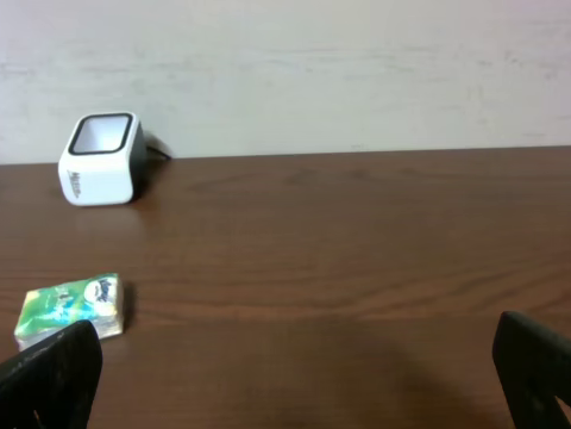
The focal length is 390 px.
1. I'm trying to figure out if pixel (328, 159) or pixel (163, 292) is closer to the camera. Which?
Pixel (163, 292).
2. For this image, is the camera closer to pixel (233, 174) or not, when compared with pixel (405, 372)? Yes or no?
No.
3. What's the camera's distance to pixel (376, 193)? A rough figure will do.
49 centimeters.
4. need distance pixel (165, 54) to pixel (257, 143)
A rough figure will do.
18 centimeters.
5. How far does the camera sit from pixel (165, 54)? A rough figure will do.
54 centimeters.
6. How far is pixel (257, 143) from where the picture was taken? A rough figure will do.
60 centimeters.
7. How far is pixel (328, 159) away from pixel (233, 174)? A rough figure will do.
15 centimeters.
8. Distance, pixel (405, 372) to pixel (376, 193)? A rough figure will do.
26 centimeters.
